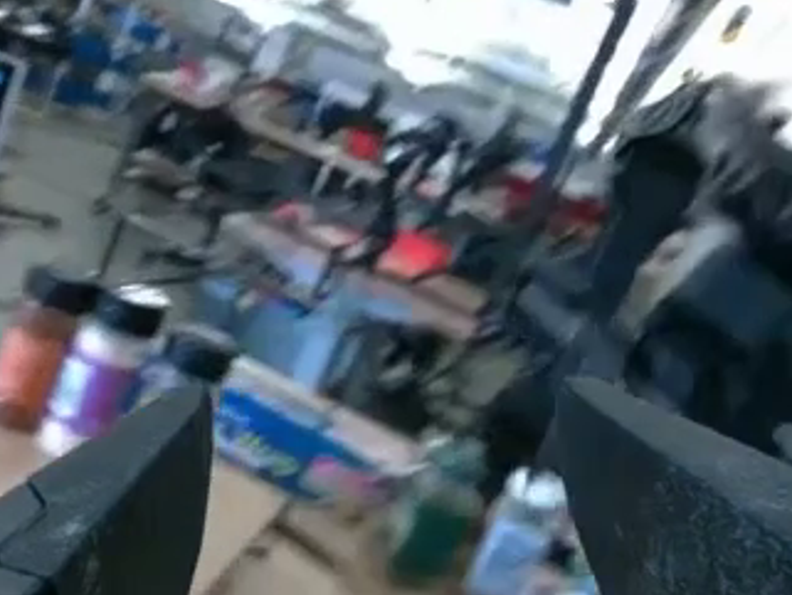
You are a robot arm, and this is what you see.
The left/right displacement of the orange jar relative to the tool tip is 6.2 inches to the left.
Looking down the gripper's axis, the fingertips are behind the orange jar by 13.8 inches.
